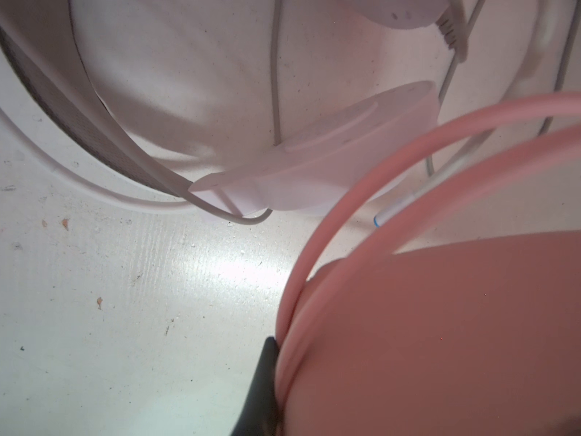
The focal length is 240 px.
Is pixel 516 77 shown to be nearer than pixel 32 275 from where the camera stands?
No

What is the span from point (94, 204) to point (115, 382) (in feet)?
0.523

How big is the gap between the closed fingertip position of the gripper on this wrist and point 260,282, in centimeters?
12.4

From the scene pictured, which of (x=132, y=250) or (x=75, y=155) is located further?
(x=132, y=250)

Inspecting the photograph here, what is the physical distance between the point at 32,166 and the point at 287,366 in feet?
0.632

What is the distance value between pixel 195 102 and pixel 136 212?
84 millimetres

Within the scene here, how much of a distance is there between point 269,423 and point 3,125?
206 mm

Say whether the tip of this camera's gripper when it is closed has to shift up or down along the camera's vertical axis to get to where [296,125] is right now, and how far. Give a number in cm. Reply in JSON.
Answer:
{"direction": "up", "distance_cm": 11.2}

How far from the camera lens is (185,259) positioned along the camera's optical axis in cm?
19.2

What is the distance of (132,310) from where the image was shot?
196 mm

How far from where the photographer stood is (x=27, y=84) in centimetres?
10.0

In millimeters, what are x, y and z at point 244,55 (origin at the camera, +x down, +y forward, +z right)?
(-98, 154, -29)

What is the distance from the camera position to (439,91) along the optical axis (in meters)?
0.195

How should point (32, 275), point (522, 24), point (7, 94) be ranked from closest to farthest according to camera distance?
point (7, 94) → point (32, 275) → point (522, 24)

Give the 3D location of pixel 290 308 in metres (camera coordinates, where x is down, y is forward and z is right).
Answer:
(0.028, 0.081, 0.000)

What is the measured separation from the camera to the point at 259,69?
159 millimetres

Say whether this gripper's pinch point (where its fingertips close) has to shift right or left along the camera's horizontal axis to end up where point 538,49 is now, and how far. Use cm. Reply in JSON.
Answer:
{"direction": "right", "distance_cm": 20.4}

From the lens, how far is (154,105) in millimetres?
152

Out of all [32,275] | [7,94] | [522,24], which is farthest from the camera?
[522,24]

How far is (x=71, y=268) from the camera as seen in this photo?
17.4cm

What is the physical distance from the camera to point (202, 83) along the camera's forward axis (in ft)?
0.505

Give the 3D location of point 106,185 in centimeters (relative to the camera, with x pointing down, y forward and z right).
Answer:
(-2.1, 16.1, -12.5)

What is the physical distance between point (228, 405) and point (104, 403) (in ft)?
0.381

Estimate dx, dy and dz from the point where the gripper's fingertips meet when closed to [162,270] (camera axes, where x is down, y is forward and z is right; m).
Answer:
(-0.011, 0.096, -0.097)

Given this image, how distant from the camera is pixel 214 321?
0.219 metres

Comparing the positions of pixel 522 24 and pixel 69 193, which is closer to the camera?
pixel 69 193

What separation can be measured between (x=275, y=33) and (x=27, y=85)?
0.130 metres
